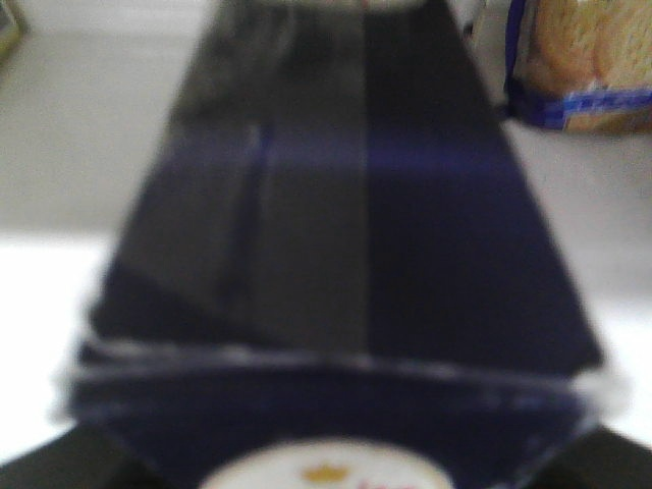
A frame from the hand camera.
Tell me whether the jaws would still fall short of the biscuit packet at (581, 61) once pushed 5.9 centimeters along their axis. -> Yes
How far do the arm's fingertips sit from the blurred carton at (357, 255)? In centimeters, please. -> 5.9 centimeters
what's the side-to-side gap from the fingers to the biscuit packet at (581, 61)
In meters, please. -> 0.113 meters right
